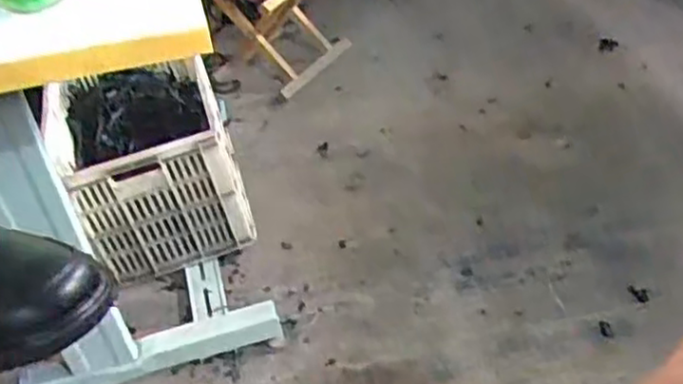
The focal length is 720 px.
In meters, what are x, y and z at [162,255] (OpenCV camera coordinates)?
(-0.380, 0.134, 1.528)

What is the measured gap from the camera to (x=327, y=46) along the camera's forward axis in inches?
87.09

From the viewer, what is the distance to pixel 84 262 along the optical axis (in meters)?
0.401

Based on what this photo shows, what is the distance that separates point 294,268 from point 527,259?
478 millimetres

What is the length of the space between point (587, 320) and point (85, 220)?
97.8cm

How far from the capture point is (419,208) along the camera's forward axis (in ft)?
5.339

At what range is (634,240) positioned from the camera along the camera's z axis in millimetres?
1438

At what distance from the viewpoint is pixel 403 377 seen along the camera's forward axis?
1.275m

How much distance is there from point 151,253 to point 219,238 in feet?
0.476

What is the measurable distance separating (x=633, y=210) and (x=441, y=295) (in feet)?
1.489

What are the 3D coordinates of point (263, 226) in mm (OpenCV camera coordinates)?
(-172, 76, 1584)

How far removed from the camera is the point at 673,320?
1277 millimetres

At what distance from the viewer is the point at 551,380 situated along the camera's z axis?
4.034 feet

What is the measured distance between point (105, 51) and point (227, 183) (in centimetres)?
68.3

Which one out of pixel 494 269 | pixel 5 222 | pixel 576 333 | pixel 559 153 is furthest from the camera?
pixel 559 153

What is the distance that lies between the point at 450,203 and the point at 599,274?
1.186ft

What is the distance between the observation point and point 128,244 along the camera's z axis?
148.6cm

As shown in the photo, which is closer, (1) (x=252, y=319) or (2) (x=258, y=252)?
(1) (x=252, y=319)

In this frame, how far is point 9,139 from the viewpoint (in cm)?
101.9

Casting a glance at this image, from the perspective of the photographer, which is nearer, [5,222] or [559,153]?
[5,222]

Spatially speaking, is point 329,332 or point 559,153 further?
point 559,153

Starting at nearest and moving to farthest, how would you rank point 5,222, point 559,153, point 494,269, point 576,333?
point 5,222
point 576,333
point 494,269
point 559,153

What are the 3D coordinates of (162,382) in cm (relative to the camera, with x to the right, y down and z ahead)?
(-33.2, 35.5, 133.8)
